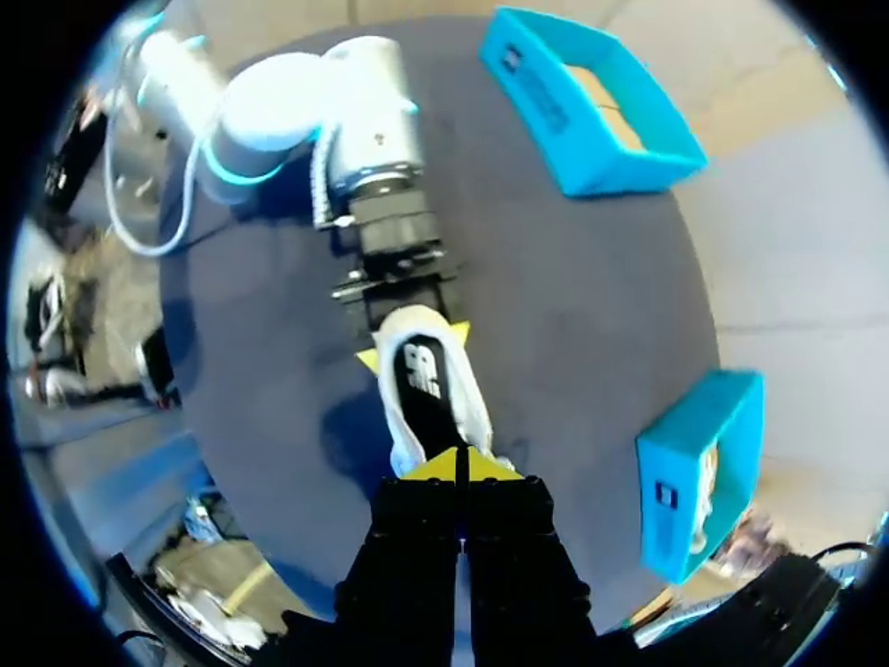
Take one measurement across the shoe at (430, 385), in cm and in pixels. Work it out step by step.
Physical span ~ 8.8 cm
Edges: (381, 395), (474, 378)
Span in the image = sqrt((474 - 381)**2 + (395 - 378)**2) = 95 px
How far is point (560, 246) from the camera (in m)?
0.389
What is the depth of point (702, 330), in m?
0.470
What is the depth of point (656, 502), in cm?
38.4
